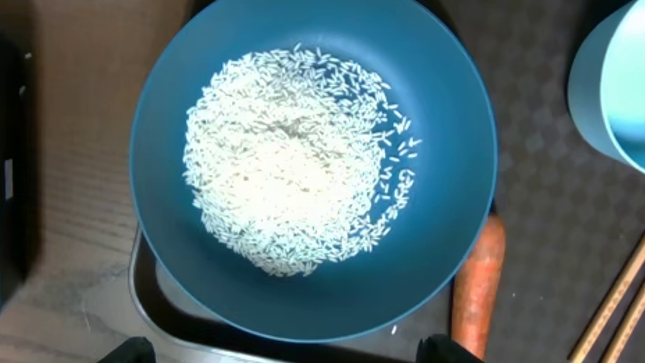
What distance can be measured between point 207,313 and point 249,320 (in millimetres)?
47

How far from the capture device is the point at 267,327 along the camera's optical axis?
267 millimetres

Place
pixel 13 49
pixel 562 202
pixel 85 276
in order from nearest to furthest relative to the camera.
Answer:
pixel 13 49, pixel 85 276, pixel 562 202

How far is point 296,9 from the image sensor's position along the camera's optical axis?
0.264 meters

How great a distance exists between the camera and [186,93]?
263 mm

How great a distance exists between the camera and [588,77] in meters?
0.287

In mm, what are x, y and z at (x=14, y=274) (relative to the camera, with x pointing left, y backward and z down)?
(188, -258, 57)

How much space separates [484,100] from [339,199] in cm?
10.4

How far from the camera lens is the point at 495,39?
303mm

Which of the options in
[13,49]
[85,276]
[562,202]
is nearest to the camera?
[13,49]

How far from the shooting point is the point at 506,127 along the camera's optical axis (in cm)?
31.1

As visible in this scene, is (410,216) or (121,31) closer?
(121,31)

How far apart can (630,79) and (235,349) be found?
12.56 inches

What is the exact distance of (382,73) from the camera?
0.956 feet

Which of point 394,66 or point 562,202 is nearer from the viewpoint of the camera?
point 394,66

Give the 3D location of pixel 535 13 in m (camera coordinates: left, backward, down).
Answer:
(-0.136, -0.304, -0.108)

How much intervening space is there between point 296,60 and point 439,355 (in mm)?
228

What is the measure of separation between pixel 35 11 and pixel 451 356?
11.55 inches

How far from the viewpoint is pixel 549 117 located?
1.032ft

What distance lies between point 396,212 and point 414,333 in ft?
0.295

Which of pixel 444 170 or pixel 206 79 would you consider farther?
pixel 444 170

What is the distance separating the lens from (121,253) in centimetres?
28.4

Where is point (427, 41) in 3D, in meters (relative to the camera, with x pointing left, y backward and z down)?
(-0.059, -0.265, -0.080)
